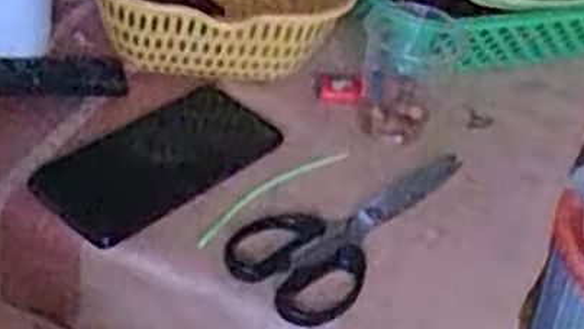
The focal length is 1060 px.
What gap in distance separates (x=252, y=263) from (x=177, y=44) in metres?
0.171

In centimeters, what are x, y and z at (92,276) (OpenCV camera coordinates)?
(-12.0, 6.7, 63.6)

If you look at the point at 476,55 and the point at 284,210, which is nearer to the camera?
the point at 284,210

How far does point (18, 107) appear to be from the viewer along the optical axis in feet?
2.249

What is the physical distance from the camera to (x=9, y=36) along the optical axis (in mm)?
732

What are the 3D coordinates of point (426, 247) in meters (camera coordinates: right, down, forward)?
(0.083, 0.051, 0.669)

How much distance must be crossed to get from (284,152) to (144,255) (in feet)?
0.462

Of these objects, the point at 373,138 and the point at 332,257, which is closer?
the point at 332,257

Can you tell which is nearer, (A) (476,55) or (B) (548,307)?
(A) (476,55)

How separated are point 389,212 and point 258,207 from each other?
0.082 metres

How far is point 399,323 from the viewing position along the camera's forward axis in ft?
2.000

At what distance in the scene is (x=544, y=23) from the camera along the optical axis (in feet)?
2.615

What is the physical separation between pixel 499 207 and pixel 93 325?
0.897 feet

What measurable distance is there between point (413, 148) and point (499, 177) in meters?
0.062

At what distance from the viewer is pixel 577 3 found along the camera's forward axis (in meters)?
0.798

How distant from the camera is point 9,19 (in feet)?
2.363

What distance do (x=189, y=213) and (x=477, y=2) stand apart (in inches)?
11.79

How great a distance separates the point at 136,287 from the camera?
62.6 cm

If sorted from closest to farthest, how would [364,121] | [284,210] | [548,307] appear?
[284,210] < [364,121] < [548,307]

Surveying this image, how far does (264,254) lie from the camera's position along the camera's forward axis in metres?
0.636

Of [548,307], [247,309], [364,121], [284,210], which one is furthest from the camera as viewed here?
[548,307]

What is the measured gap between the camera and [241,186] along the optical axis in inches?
26.91

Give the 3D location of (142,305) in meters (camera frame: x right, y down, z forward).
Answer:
(-0.089, 0.084, 0.633)
